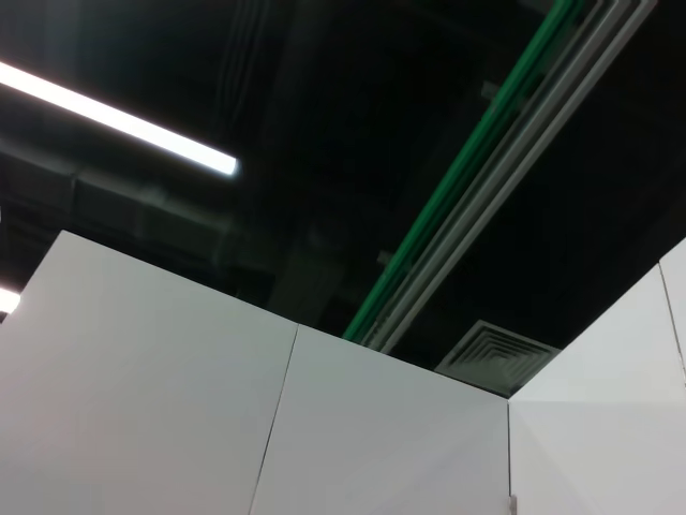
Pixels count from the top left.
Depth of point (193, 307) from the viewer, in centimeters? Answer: 99.6
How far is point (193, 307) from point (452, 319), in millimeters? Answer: 2316
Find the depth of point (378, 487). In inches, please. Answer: 37.4
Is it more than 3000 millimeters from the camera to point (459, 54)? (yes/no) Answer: no
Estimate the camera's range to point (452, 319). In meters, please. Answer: 3.178
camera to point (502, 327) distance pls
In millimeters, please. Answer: 3164
